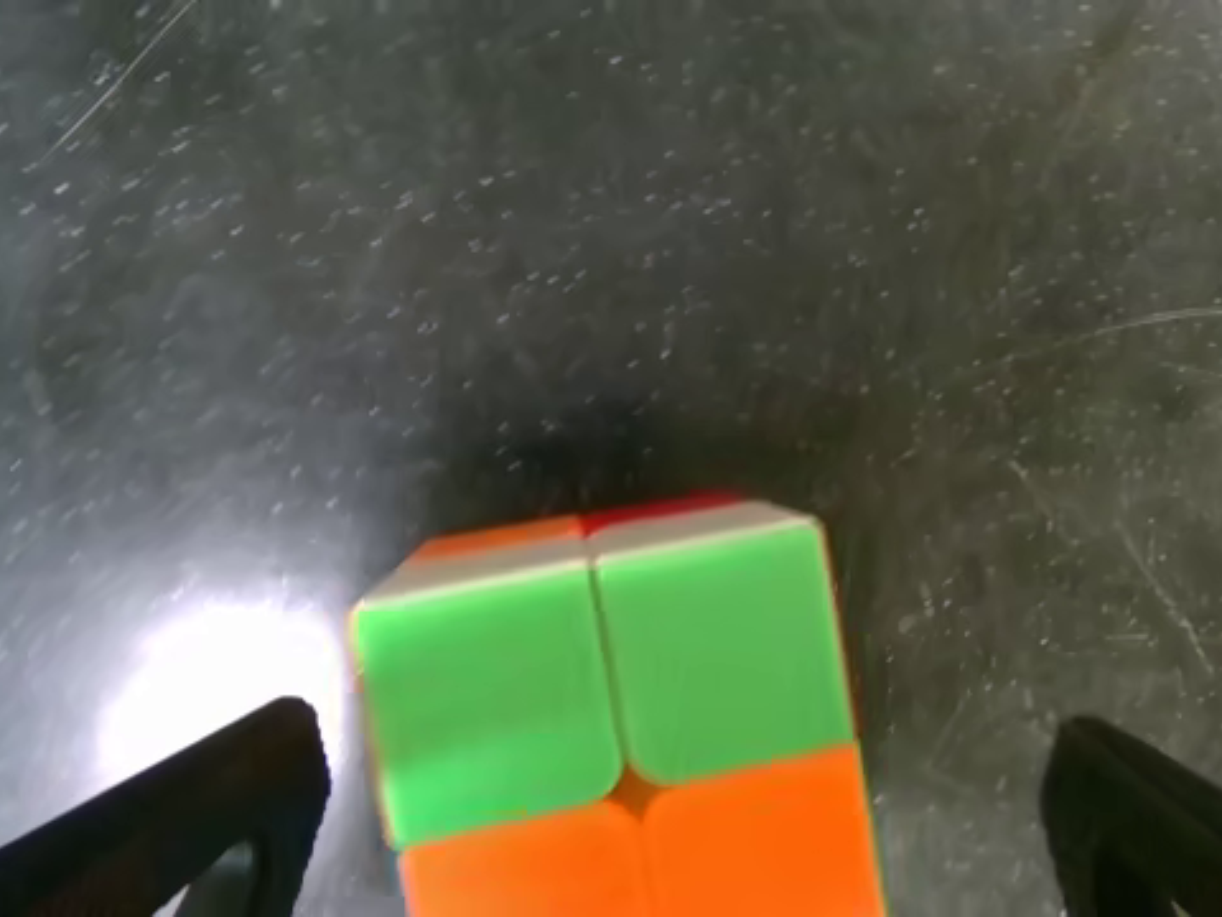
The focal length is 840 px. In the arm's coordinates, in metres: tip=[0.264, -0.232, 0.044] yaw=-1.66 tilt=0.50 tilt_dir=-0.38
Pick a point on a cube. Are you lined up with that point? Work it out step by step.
Cube: at (709, 576)
Where the gripper would land: (688, 722)
Gap right in the picture ≈ 0.001 m
Gap up in the picture ≈ 0.017 m
Picture right, in the arm's axes = (cos(yaw), sin(yaw)) = (cos(-1.66), sin(-1.66)) = (-0.089, -0.996)
Picture up, in the arm's axes = (-sin(yaw), cos(yaw)) = (0.996, -0.089)
Move = gap right * picture right + gap up * picture up = 0.001 * (-0.089, -0.996) + 0.017 * (0.996, -0.089) = (0.017, -0.003) m
New position = tip + move = (0.264, -0.232) + (0.017, -0.003) = (0.281, -0.235) m
Distance to move = sqrt(0.017^2 + (-0.003)^2) = 0.017 m
Lined up (within 0.02 m)? 0.017 < 0.02, so yes
